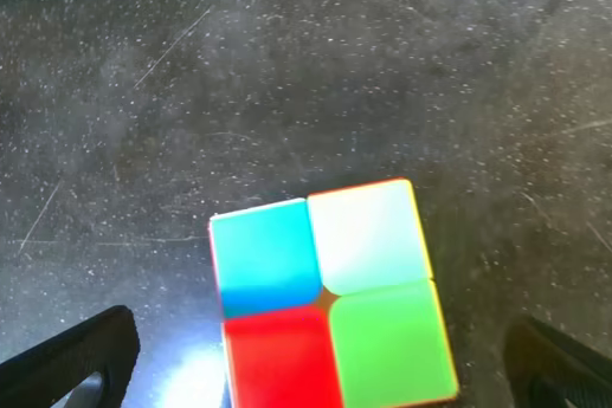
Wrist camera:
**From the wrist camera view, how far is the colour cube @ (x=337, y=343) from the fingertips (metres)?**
0.013 metres

